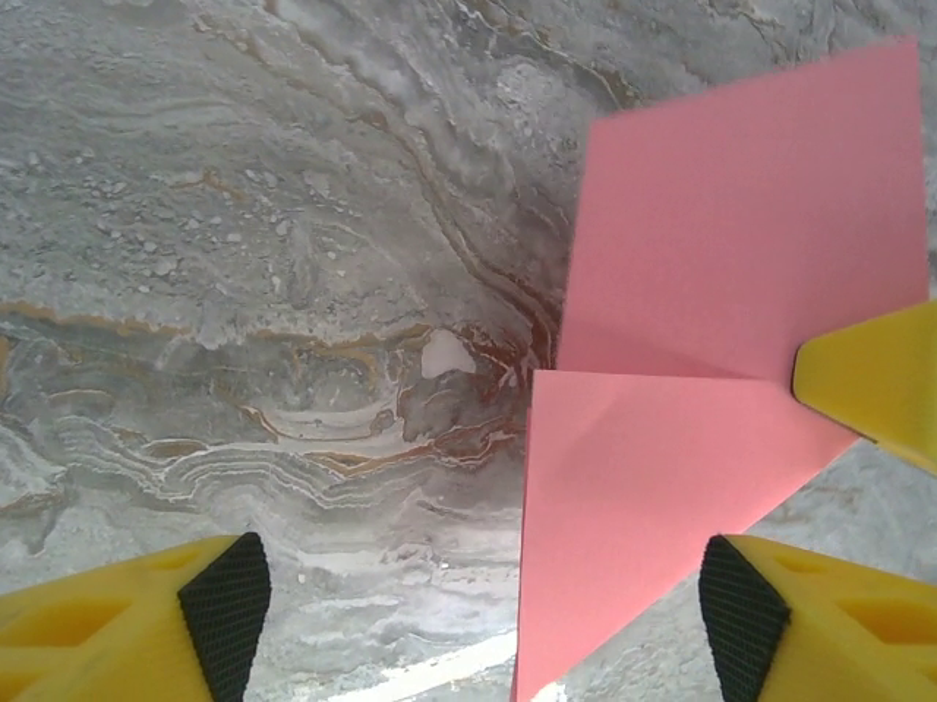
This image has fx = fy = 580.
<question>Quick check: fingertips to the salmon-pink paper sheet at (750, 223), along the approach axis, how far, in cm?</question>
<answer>9.4 centimetres</answer>
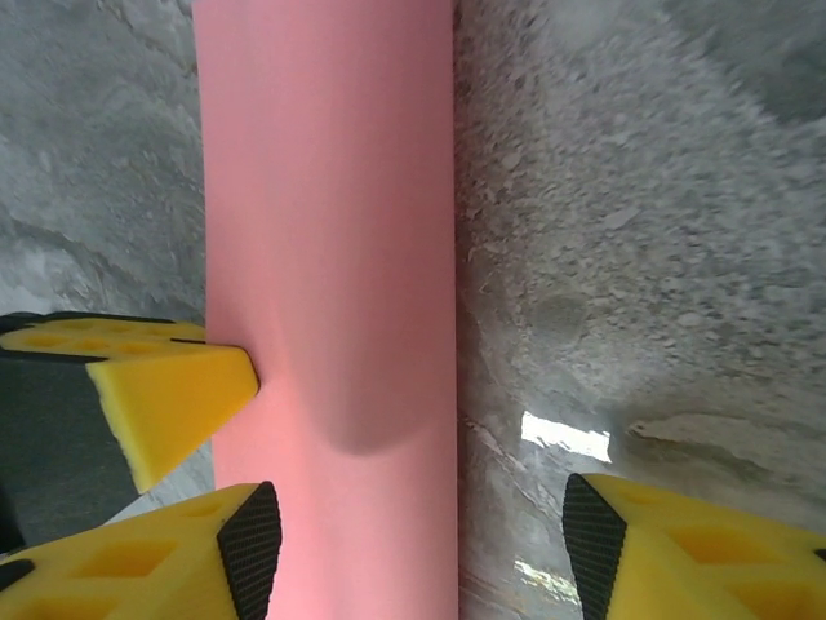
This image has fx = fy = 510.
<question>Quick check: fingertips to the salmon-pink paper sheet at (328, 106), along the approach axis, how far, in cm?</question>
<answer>4.2 centimetres</answer>
